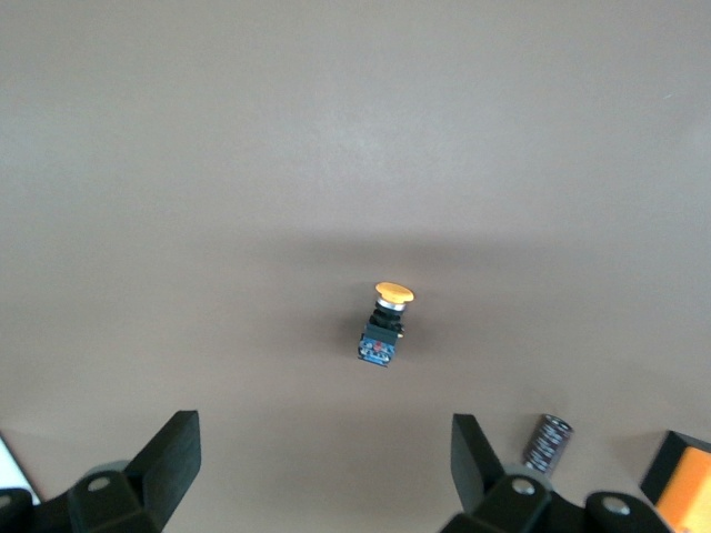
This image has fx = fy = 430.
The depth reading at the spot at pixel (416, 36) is 40.6 centimetres.
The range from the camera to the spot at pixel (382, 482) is 49.1 centimetres.
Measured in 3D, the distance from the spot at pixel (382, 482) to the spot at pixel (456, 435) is 39.9 centimetres.
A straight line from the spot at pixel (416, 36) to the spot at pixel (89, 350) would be 48.9 centimetres long.
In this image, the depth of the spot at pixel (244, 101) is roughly 42.8 centimetres.
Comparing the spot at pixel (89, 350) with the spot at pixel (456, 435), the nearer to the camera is the spot at pixel (456, 435).
